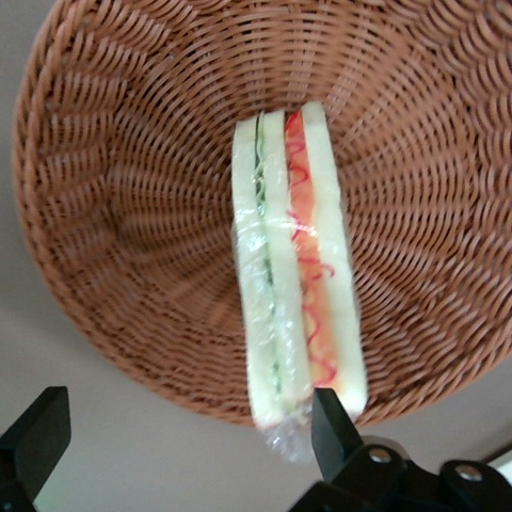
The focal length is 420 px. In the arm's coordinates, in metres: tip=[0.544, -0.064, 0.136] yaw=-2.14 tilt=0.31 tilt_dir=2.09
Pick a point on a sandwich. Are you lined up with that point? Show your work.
Sandwich: pixel (299, 266)
Going straight down, the gripper lands at: (231, 264)
Error right in the picture: about 0.040 m
Error up in the picture: about 0.036 m
Picture right, in the arm's axes = (cos(yaw), sin(yaw)) = (cos(-2.14), sin(-2.14)) = (-0.539, -0.842)
Picture up, in the arm's axes = (-sin(yaw), cos(yaw)) = (0.842, -0.539)
Move = error right * picture right + error up * picture up = 0.040 * (-0.539, -0.842) + 0.036 * (0.842, -0.539) = (0.009, -0.053) m
Goal = tip + move = (0.544, -0.064) + (0.009, -0.053) = (0.553, -0.117) m
Distance to move = sqrt(0.009^2 + (-0.053)^2) = 0.054 m
Lined up (within 0.02 m)? 0.054 >= 0.02, so no
